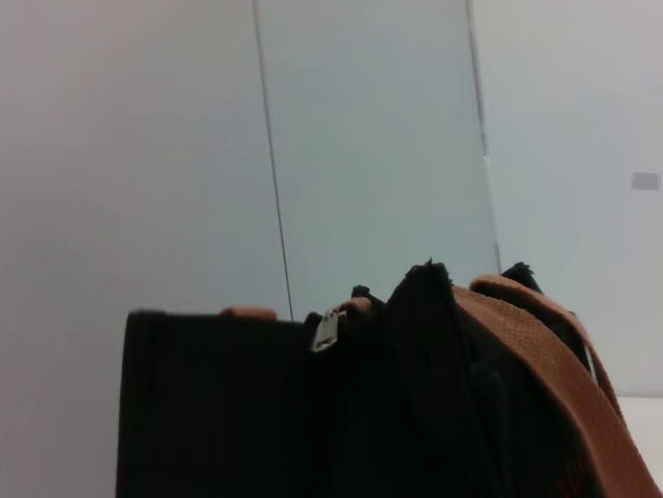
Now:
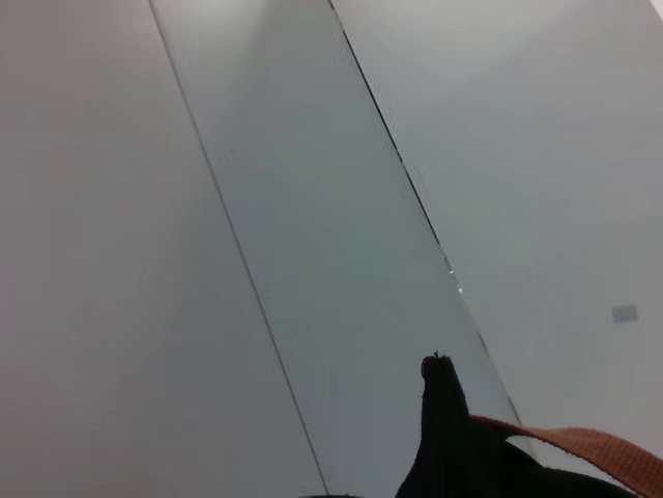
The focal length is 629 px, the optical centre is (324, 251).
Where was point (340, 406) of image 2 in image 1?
[321, 199]
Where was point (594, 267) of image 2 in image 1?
[628, 126]
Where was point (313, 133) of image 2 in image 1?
out of view
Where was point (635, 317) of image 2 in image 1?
[655, 187]
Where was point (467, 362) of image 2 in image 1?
[464, 199]
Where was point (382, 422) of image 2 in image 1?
[361, 228]
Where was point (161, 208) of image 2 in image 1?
out of view
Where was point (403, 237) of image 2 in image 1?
[436, 51]
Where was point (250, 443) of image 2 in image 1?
[219, 204]
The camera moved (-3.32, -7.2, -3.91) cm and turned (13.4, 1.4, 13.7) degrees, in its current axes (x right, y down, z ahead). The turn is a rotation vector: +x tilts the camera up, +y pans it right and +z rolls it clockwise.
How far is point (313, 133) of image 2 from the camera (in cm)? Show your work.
In image 1: out of view, so can't triangulate
Estimated depth ~ 94.3 cm
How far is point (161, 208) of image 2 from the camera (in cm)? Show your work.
In image 1: out of view, so can't triangulate
Estimated depth ~ 69.9 cm
